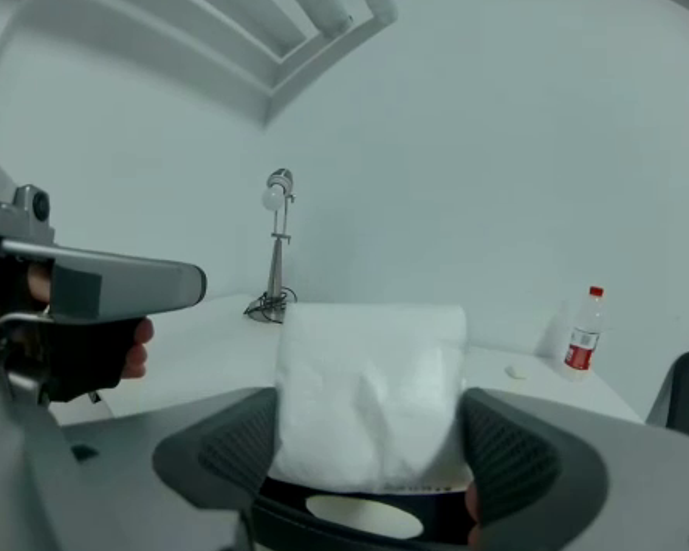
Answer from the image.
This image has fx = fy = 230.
What distance separates the tissue located at x=372, y=393 from the camera?
About 8.0 centimetres.
The spot at pixel x=304, y=231: less than 40 centimetres from camera?
No.
What is the Euclidean distance between the spot at pixel x=390, y=263 and the tissue located at x=372, y=393?
About 61.3 centimetres.
Depth of the spot at pixel x=318, y=215 from the viewer?
About 77.3 centimetres.
Tell me how far into the scene the spot at pixel x=452, y=460 sits, measured from the camera.
About 6.8 centimetres.
